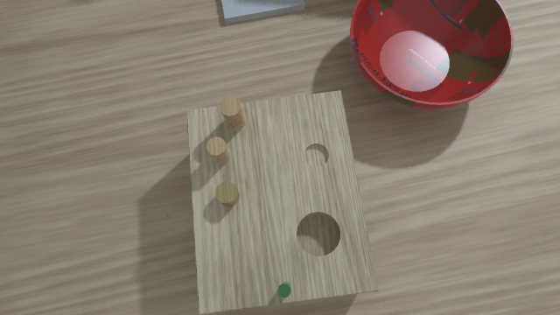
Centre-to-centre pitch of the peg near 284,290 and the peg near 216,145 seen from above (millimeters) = 91
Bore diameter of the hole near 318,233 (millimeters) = 27
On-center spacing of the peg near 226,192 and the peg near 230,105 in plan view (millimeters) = 50
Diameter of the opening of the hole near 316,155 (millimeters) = 16
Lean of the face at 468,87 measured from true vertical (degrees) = 41
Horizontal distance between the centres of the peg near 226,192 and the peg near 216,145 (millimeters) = 27
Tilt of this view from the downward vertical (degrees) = 17
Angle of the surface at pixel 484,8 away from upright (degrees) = 18
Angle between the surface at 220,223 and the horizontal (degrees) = 0
